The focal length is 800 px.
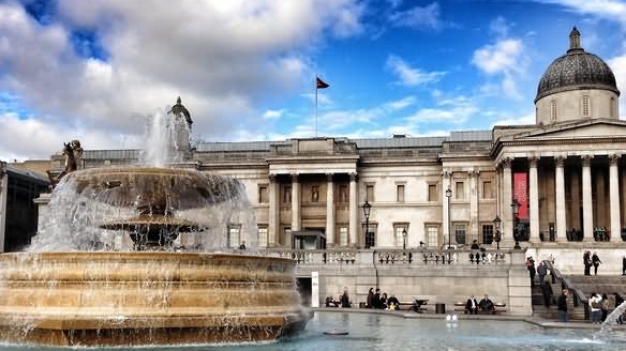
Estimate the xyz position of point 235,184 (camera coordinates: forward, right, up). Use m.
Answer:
(20.12, -1.95, -0.23)

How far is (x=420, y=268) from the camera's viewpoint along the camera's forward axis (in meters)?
35.3

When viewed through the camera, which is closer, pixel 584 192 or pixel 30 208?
pixel 584 192

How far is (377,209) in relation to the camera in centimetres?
6281

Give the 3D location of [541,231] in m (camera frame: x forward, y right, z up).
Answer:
(56.49, 16.06, -3.95)

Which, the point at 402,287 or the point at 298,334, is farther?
the point at 402,287

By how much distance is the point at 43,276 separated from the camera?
50.1 ft

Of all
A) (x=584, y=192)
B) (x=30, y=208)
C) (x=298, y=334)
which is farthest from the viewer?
(x=30, y=208)

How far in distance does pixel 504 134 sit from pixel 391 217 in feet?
35.9

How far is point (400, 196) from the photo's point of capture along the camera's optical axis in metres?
62.7

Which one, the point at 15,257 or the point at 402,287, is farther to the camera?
the point at 402,287

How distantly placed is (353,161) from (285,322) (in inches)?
1787

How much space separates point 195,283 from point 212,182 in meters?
4.10

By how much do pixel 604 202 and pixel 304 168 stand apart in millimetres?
21729

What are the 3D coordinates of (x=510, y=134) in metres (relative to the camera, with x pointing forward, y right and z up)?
(57.09, 14.03, 2.93)

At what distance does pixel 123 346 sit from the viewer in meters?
14.7

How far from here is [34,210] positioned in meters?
75.4

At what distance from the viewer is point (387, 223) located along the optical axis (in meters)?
62.9

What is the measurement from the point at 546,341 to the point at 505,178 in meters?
37.5

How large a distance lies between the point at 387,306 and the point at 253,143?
41314 mm

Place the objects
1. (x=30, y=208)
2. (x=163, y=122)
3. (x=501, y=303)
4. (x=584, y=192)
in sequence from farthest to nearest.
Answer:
(x=30, y=208) > (x=584, y=192) > (x=501, y=303) > (x=163, y=122)

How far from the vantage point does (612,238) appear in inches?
2058

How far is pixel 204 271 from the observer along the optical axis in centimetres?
1555
